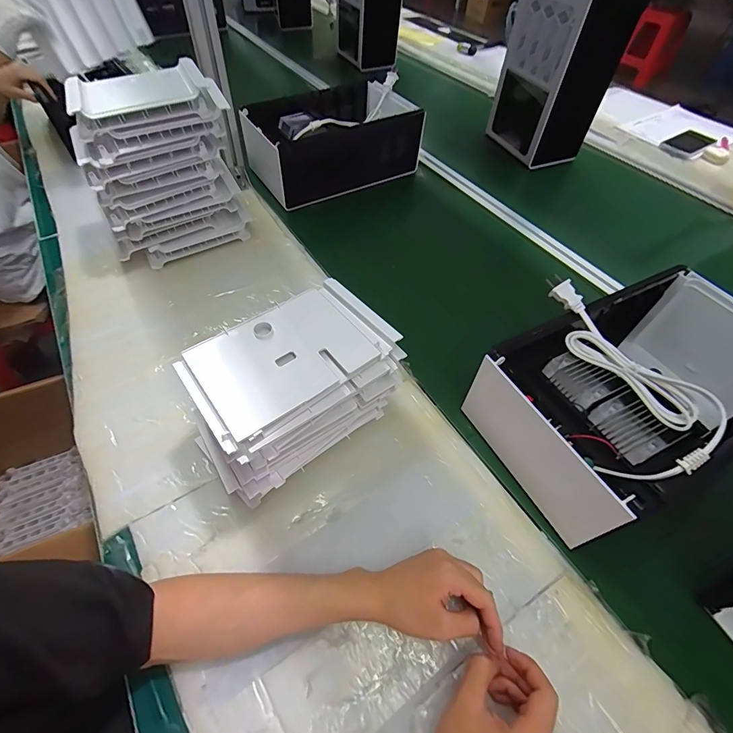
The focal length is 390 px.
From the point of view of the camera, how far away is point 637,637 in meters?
0.411

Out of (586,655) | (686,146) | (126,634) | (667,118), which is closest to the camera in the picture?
(126,634)

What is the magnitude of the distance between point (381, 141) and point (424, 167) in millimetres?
140

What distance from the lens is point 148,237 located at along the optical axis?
0.652 m

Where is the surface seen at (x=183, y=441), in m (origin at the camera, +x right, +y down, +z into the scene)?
(-0.241, 0.097, 0.500)

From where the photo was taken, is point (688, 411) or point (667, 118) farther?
point (667, 118)

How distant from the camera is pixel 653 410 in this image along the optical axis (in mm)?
437

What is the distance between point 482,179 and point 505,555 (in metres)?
1.013

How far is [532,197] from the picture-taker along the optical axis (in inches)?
40.83

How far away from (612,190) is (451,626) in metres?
1.023

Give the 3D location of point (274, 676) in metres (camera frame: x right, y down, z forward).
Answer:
(-0.089, 0.293, 0.374)

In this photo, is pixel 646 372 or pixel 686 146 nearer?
pixel 646 372

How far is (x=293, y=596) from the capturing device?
1.222 ft

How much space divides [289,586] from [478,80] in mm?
1607

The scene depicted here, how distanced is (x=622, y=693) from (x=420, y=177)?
0.918 m

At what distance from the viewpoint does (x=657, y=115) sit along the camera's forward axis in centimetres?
113.4

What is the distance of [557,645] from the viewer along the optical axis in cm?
39.6

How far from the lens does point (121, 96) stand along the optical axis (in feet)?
1.957

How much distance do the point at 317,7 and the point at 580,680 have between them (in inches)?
85.66

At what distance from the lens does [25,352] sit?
1.338 meters

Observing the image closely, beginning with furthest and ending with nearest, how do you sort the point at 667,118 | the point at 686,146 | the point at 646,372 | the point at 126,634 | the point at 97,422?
the point at 667,118 → the point at 686,146 → the point at 97,422 → the point at 646,372 → the point at 126,634

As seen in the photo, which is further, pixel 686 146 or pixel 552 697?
pixel 686 146

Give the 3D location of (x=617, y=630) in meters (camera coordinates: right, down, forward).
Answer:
(0.247, 0.261, 0.409)
